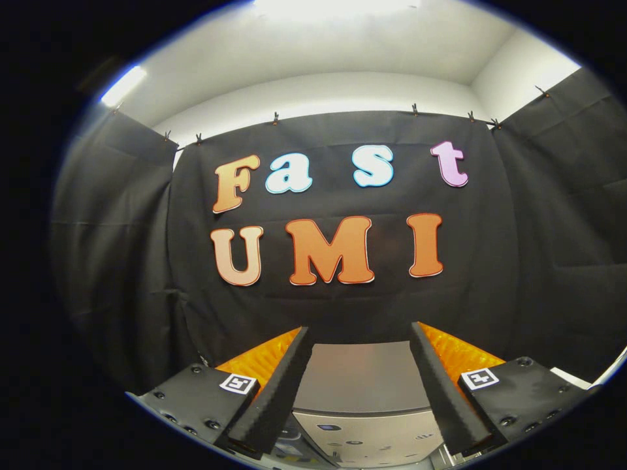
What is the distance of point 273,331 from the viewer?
0.949m

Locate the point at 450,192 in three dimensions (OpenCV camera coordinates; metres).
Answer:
(0.646, -0.245, 0.857)

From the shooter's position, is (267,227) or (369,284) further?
(267,227)

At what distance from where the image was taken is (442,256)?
82.6 centimetres

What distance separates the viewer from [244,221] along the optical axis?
104.3cm

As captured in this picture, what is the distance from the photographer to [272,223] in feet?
3.311

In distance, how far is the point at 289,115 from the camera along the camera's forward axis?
1206mm

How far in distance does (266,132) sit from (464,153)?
3.778 ft

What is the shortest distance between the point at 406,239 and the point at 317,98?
1.218 metres

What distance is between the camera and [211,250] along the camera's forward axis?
3.543 feet

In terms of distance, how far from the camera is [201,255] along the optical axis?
1.084 metres

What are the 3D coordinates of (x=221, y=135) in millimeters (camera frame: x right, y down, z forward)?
(-677, -774, 1234)

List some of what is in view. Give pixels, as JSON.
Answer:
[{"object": "white ceiling", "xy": [328, 46]}, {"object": "small square black-and-white marker", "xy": [238, 383]}, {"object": "boxy silver-grey washing machine", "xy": [360, 385]}]

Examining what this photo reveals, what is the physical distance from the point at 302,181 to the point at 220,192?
19.08 inches

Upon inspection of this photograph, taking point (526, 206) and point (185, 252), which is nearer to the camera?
point (526, 206)

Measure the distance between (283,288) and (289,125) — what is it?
1.051m

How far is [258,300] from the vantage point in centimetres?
98.6

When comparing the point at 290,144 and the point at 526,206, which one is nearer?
the point at 526,206
